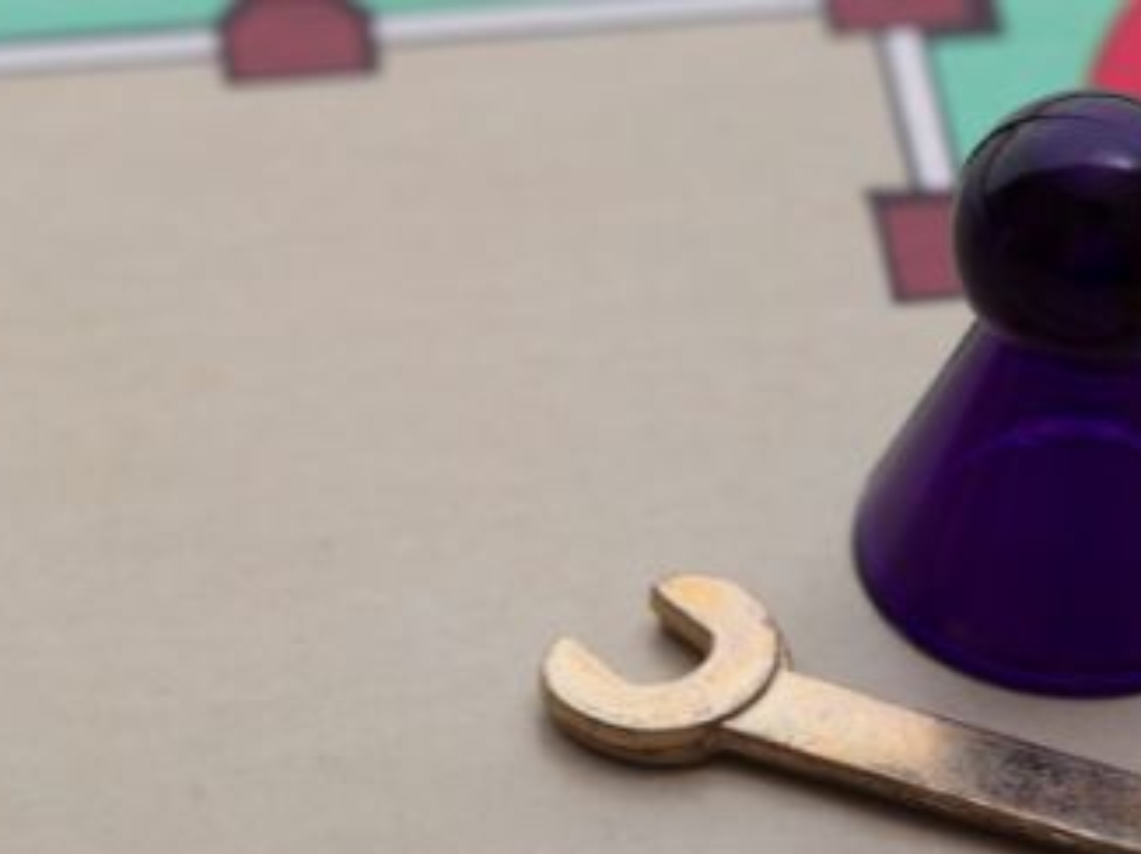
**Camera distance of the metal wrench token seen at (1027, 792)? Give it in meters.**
0.228

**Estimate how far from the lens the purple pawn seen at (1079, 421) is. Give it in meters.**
0.228

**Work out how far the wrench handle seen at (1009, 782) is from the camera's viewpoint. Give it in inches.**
9.0

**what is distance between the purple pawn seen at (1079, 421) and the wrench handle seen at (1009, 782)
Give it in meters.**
0.014

